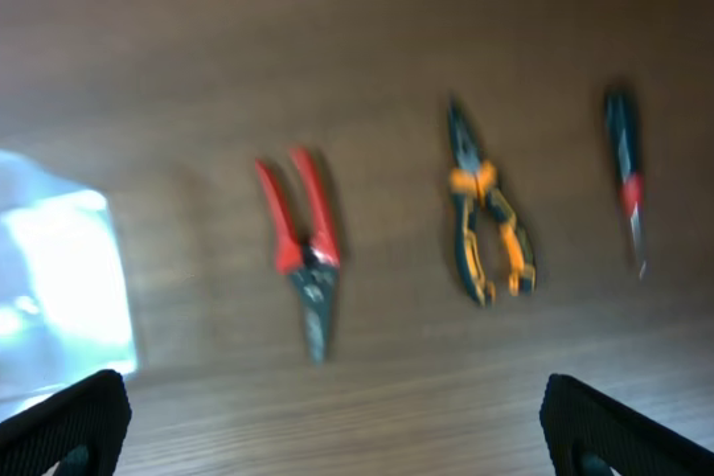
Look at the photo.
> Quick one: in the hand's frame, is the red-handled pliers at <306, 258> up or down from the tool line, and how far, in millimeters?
Shift 86 millimeters down.
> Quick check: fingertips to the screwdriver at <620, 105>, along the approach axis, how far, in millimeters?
About 275 millimeters, forward only.
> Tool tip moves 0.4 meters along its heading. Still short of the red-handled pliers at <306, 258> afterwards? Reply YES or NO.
NO
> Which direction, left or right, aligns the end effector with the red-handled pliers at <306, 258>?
It's left for the red-handled pliers at <306, 258>.
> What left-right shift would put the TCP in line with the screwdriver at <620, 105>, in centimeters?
For the screwdriver at <620, 105>: 22.1 centimeters right.
